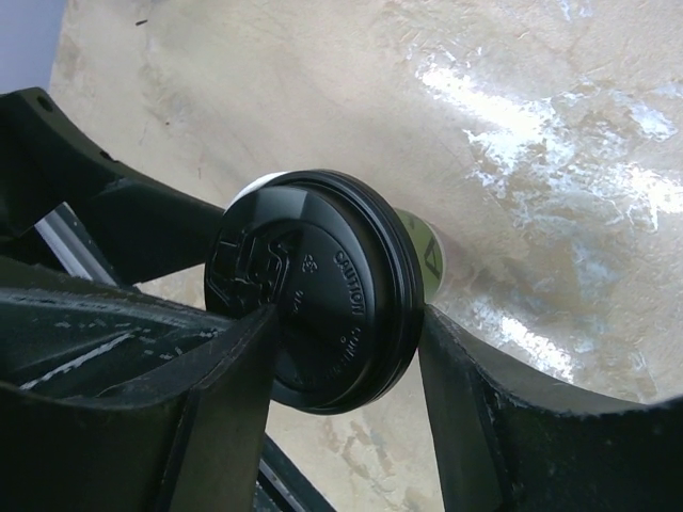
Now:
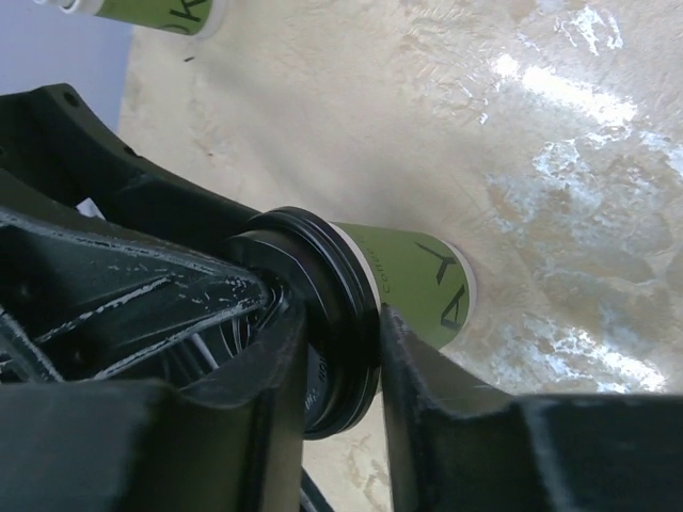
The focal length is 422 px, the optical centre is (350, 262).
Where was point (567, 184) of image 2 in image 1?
[544, 138]
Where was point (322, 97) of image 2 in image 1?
[299, 62]
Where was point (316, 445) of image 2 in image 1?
[289, 416]
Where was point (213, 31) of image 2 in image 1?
out of view
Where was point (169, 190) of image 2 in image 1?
moved
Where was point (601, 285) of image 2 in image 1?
[575, 227]
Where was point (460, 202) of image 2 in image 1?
[443, 159]
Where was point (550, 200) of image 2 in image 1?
[528, 153]
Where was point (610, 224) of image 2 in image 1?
[583, 172]
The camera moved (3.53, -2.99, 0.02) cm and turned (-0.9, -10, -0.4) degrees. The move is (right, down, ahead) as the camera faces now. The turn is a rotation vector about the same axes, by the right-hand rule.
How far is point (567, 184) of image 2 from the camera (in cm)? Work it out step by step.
Same point in image 1: (544, 138)
Lens distortion: small
With the camera's turn undone = (544, 138) rotated by (0.9, 10, 0.4) degrees = (644, 119)
Shift in x = 644 - 567 = 77 px
Pixels from centre = 644 - 350 = 294 px
Depth = (focal length × move right - pixels from centre × move ahead) / shift = (422 × 3.53 - 294 × 0.02) / 77 = (1489.66 - 5.88) / 77 = 1483.78 / 77 = 19.3 cm
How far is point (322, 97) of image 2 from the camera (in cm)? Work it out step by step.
Same point in image 1: (299, 62)
Lens distortion: small
With the camera's turn undone = (299, 62) rotated by (0.9, 10, 0.4) degrees = (374, 55)
Shift in x = 374 - 322 = 52 px
Pixels from centre = 374 - 350 = 24 px
Depth = (focal length × move right - pixels from centre × move ahead) / shift = (422 × 3.53 - 24 × 0.02) / 52 = (1489.66 - 0.48) / 52 = 1489.18 / 52 = 28.6 cm
